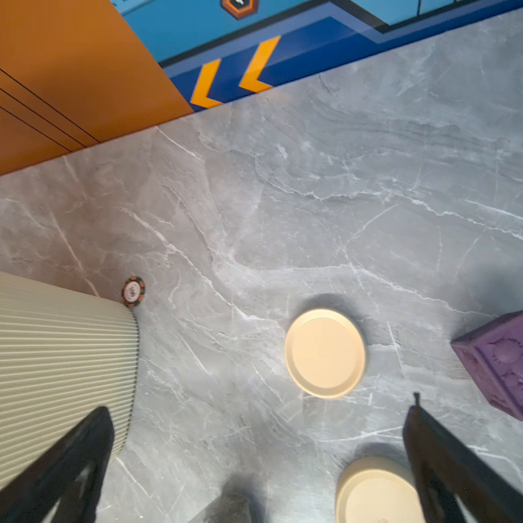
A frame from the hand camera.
The Euclidean distance from the gripper fingertips to the lids is 21.1 centimeters.
Relative to the gripper, the small chip is on the left.
Along the gripper's pointing direction, the small chip lies ahead of the fingertips by 28.6 centimeters.
